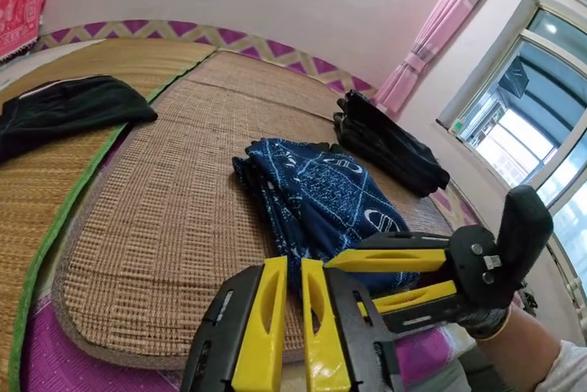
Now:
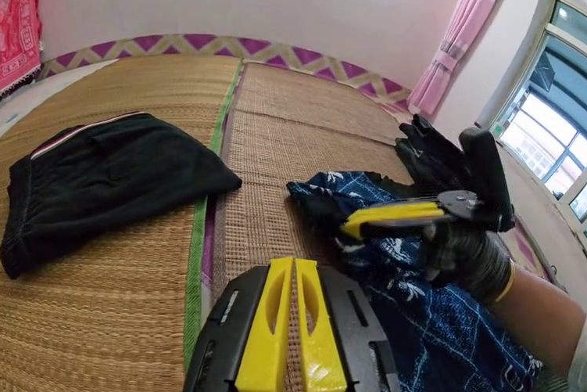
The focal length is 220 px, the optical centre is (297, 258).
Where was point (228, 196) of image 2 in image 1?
[143, 125]
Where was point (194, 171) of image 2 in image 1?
[123, 106]
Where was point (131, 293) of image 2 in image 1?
[53, 170]
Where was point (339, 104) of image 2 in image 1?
[294, 88]
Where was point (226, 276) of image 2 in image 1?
[116, 165]
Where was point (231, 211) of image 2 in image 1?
[141, 133]
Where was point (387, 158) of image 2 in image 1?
[318, 126]
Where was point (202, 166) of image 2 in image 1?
[130, 104]
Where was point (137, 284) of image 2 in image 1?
[58, 165]
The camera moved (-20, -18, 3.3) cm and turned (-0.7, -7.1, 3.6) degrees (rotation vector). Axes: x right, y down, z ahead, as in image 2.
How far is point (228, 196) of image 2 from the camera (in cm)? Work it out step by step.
Same point in image 1: (143, 125)
Lens distortion: too large to triangulate
Depth ≈ 39.2 cm
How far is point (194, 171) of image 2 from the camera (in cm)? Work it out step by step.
Same point in image 1: (123, 106)
Lens distortion: too large to triangulate
Depth ≈ 35.7 cm
